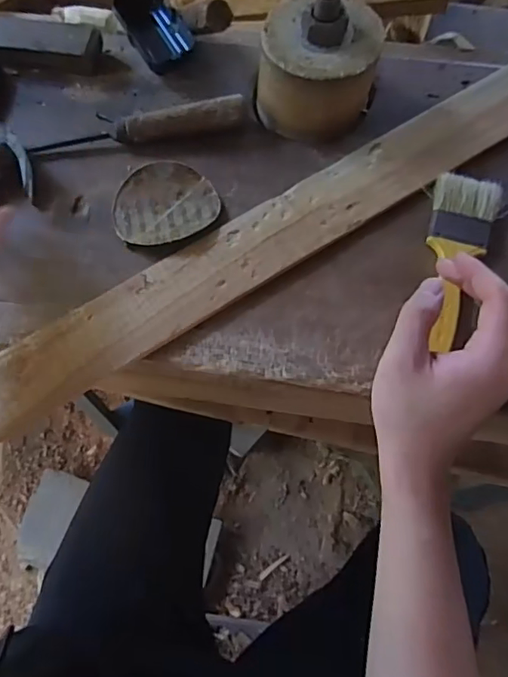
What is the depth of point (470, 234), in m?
0.41
